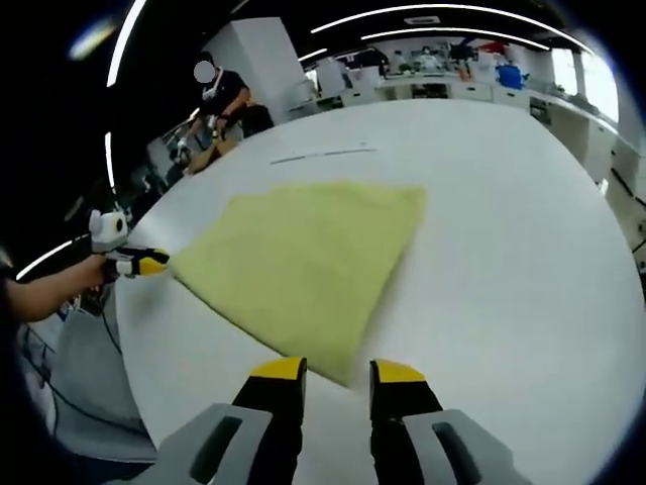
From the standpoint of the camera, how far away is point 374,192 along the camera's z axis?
24.8cm

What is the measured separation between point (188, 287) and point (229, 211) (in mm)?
174

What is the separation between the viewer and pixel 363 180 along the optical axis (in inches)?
11.36

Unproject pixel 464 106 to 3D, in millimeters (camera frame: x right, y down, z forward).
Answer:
(434, -507, 474)

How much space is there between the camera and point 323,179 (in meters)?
0.33

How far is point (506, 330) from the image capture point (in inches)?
4.19

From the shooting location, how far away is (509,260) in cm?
13.8

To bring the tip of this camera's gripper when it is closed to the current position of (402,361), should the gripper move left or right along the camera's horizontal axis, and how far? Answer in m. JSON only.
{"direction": "right", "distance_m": 0.033}

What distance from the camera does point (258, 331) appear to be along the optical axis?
0.570 ft

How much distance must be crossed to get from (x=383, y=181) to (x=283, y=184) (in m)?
0.19

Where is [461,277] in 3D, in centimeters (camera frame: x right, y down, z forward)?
(10.1, 1.4, 14.7)

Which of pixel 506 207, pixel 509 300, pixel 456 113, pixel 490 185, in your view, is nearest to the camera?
pixel 509 300

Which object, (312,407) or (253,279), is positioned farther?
(253,279)

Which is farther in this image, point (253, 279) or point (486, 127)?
point (486, 127)

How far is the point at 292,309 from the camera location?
17.9cm

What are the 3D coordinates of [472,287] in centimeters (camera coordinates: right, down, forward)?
(10.6, 2.2, 13.8)

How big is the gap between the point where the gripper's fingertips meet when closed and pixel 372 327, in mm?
26

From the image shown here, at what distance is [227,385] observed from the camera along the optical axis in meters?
0.14

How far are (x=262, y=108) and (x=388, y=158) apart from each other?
4.946 ft

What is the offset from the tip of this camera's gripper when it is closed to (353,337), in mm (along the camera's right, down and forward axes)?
(3, 1, 18)

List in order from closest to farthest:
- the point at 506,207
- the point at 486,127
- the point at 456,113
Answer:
the point at 506,207 → the point at 486,127 → the point at 456,113

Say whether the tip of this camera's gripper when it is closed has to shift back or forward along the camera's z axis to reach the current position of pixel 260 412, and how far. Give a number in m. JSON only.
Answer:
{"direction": "back", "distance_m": 0.070}

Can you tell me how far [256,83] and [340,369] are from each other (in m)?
2.98

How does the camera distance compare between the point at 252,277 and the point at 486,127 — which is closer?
the point at 252,277

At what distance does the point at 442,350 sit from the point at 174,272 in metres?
0.40

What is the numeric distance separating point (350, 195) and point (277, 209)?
11.2 centimetres

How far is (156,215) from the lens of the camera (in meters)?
0.80
